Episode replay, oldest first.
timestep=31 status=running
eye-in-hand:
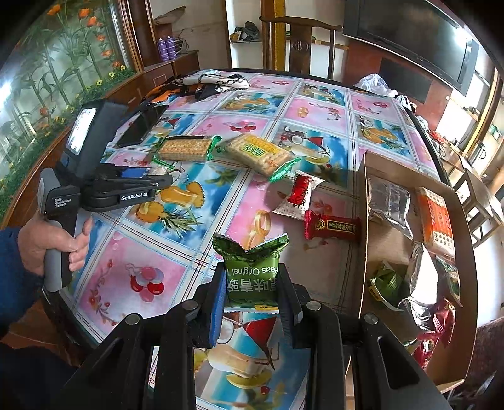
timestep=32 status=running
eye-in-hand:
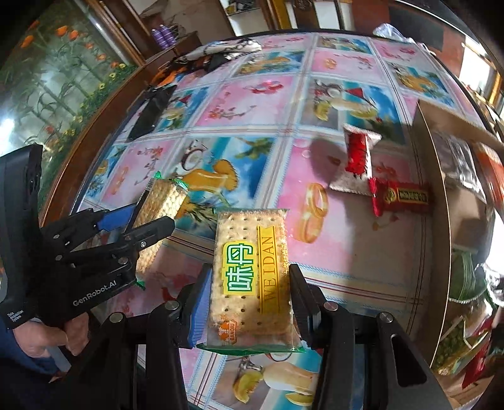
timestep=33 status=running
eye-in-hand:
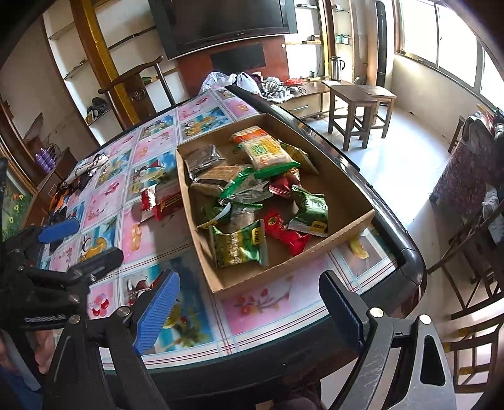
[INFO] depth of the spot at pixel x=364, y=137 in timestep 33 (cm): 134.0
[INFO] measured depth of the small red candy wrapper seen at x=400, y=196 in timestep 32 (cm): 12.0
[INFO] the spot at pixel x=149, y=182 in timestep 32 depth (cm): 17.8
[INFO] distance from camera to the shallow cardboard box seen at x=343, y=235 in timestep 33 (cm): 18.9
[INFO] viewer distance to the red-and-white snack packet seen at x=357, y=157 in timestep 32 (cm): 14.3
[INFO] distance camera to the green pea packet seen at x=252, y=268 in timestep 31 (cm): 10.8
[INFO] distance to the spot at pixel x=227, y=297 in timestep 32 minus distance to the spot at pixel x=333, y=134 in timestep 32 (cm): -7.7
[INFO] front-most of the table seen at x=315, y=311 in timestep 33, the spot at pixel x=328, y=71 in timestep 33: table seen at x=315, y=311 in timestep 33
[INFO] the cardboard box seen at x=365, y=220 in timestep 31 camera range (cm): 17.2
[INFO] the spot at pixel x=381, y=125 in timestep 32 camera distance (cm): 16.6
